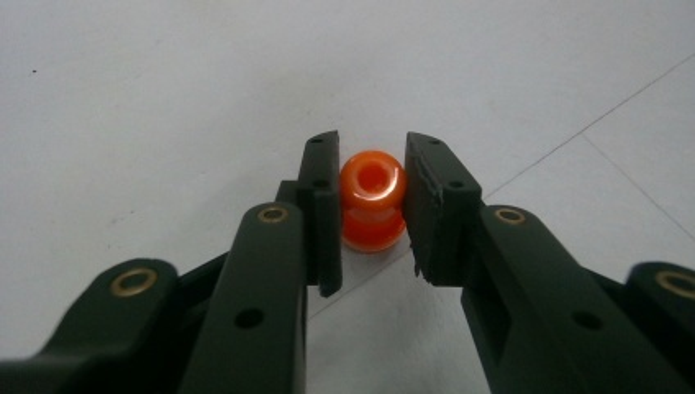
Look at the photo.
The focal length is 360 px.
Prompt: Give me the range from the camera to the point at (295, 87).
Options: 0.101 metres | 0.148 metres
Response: 0.148 metres

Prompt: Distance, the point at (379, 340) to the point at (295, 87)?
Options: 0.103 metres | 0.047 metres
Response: 0.103 metres

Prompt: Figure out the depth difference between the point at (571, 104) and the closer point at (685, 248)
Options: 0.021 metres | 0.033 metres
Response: 0.021 metres

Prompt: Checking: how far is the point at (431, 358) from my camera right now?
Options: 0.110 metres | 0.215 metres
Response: 0.110 metres

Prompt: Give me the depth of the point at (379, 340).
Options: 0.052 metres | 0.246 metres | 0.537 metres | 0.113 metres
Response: 0.113 metres

